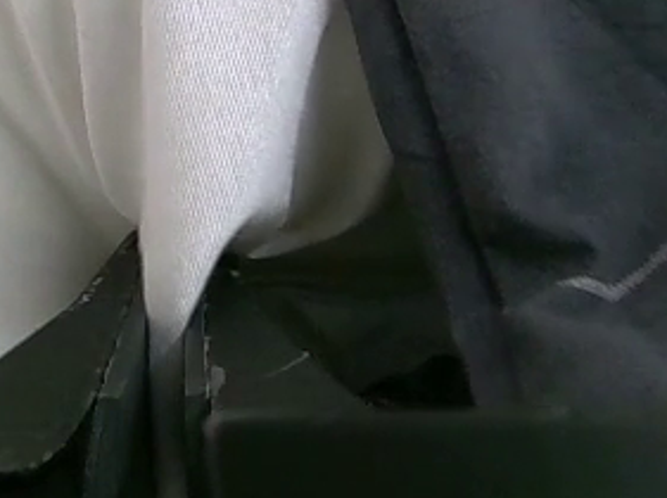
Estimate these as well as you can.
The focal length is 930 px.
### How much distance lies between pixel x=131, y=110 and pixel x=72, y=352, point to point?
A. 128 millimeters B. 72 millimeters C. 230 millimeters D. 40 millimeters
D

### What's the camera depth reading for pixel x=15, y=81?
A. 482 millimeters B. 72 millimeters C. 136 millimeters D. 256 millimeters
C

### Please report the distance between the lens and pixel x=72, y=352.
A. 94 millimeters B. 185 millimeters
A

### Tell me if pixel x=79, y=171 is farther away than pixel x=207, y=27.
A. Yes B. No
A

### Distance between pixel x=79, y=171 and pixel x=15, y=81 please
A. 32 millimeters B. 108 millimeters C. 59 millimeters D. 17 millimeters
D

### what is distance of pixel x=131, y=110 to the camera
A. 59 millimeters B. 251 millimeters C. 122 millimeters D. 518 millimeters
C

